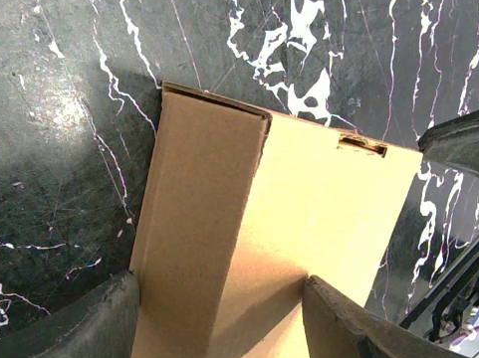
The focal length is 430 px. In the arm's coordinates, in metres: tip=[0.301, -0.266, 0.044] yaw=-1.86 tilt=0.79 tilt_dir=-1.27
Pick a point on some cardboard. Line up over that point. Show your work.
Cardboard: pixel (275, 191)
Going straight down, the gripper lands at: (218, 280)
Error right in the image ≈ 0.000 m
Error up in the image ≈ 0.041 m
Image right, in the arm's axes = (cos(yaw), sin(yaw)) = (cos(-1.86), sin(-1.86)) = (-0.285, -0.958)
Image up, in the arm's axes = (-sin(yaw), cos(yaw)) = (0.958, -0.285)
Move = error right * image right + error up * image up = 0.000 * (-0.285, -0.958) + 0.041 * (0.958, -0.285) = (0.039, -0.012) m
Target = tip + move = (0.301, -0.266) + (0.039, -0.012) = (0.340, -0.278) m
Distance to move = sqrt(0.039^2 + (-0.012)^2) = 0.041 m
Lined up before moving (within 0.02 m)? 0.041 >= 0.02, so no
